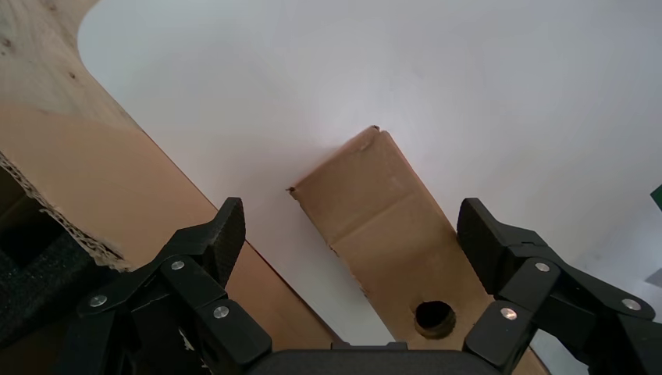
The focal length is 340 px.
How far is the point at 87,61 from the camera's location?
0.351m
